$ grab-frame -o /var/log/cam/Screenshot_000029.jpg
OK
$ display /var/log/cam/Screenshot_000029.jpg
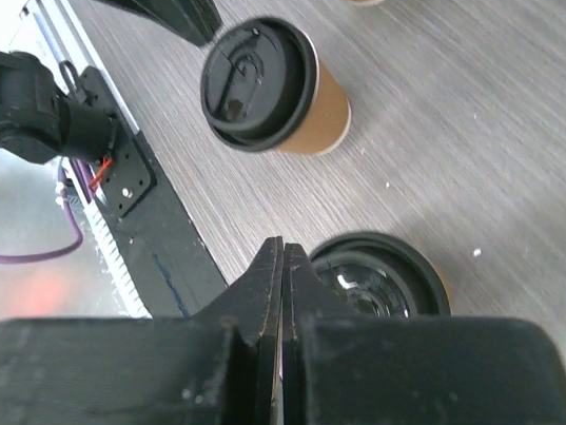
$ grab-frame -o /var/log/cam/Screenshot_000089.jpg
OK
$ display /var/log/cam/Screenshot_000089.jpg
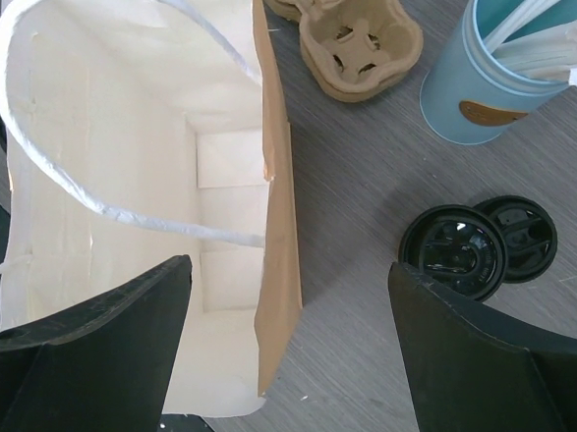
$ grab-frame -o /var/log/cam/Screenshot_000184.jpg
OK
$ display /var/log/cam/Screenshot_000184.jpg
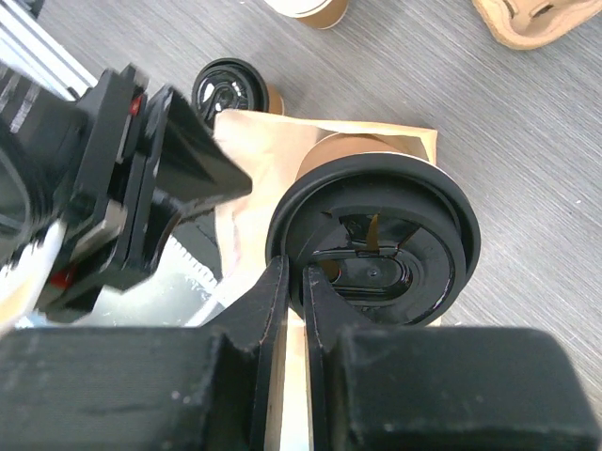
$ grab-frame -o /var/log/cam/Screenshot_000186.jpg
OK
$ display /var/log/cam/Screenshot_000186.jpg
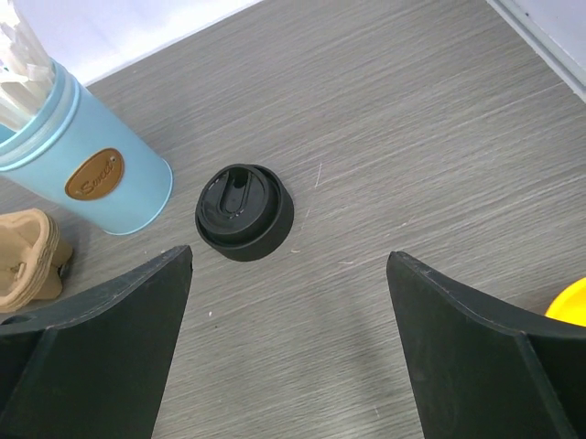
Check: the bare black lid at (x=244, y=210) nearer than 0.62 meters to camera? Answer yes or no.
yes
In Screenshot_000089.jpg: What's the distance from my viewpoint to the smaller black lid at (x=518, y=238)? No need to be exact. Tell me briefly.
Roughly 0.37 meters.
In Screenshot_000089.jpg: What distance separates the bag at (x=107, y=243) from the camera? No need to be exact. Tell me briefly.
The depth is 0.24 meters.
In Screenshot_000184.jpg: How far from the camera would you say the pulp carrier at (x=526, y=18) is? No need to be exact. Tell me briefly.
The camera is 0.37 meters from the pulp carrier at (x=526, y=18).
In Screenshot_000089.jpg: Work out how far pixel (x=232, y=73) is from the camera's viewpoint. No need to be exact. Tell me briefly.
The depth is 0.31 meters.
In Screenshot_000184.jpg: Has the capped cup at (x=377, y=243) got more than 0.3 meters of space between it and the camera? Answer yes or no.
no
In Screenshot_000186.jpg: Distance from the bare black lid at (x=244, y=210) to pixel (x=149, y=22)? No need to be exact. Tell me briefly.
Close to 0.40 meters.
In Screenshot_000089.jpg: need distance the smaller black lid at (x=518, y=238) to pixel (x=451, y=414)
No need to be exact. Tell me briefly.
I get 0.34 meters.
